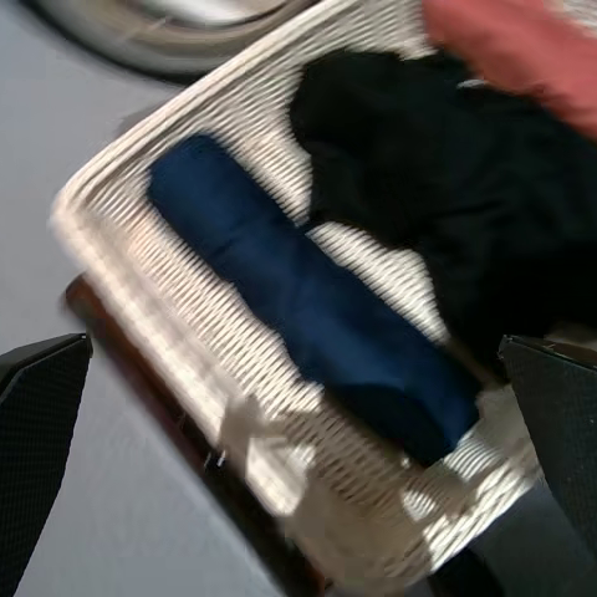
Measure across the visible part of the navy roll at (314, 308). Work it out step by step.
Physical size ≈ 24.8 cm
Edge pixels: (153, 161), (458, 440)
Size in pixels = √((458 − 153)² + (440 − 161)²) = 413 px
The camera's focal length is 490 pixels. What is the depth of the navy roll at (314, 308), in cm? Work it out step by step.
Depth = focal length × physical size / size in pixels = 490 × 24.8 / 413 = 29.4 cm
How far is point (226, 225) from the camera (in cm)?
29.8
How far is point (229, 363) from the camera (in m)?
0.325
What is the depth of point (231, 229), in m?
0.297
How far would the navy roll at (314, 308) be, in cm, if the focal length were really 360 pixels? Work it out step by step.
Depth = focal length × physical size / size in pixels = 360 × 24.8 / 413 = 21.6 cm
